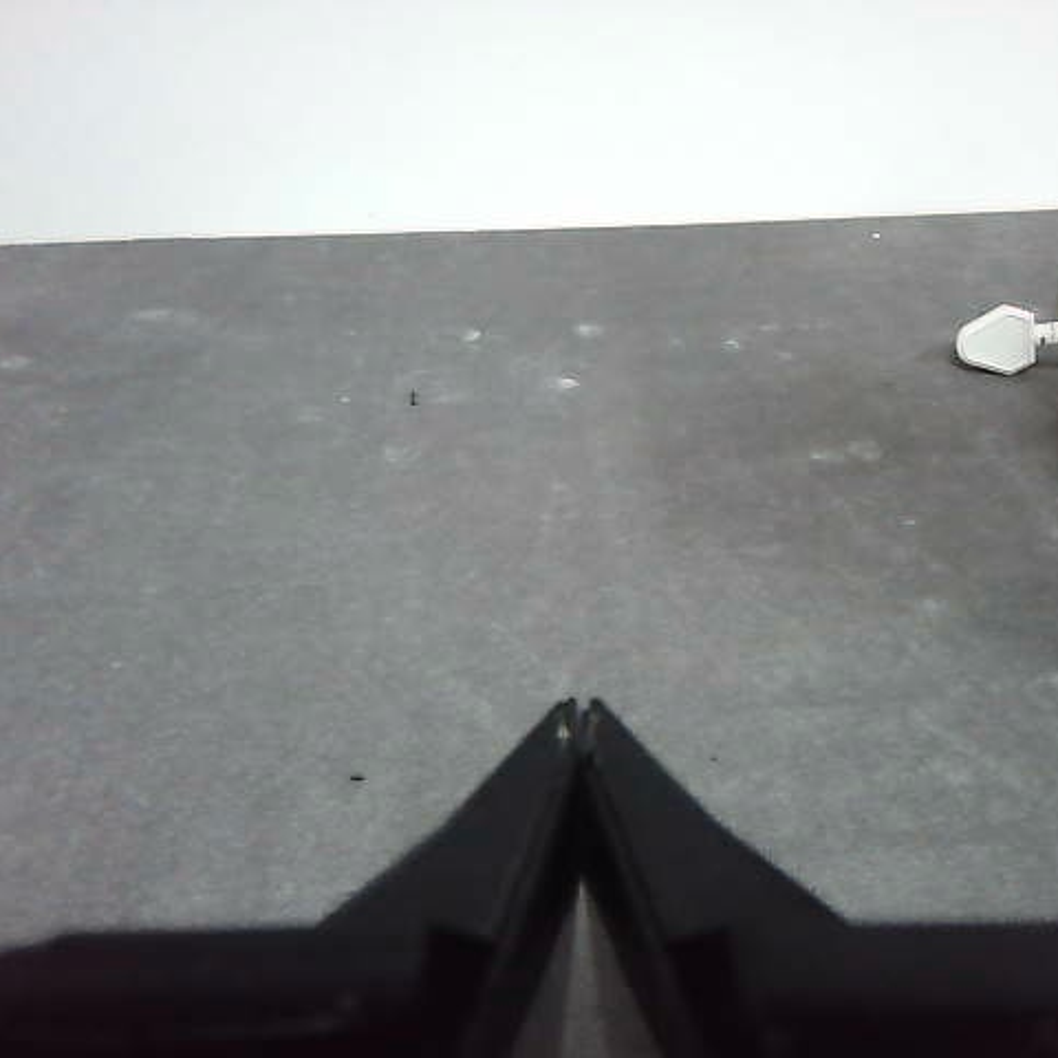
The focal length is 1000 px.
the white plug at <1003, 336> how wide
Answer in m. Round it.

About 0.04 m, judging by the image.

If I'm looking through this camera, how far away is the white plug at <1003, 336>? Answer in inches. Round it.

Somewhere near 20 in.

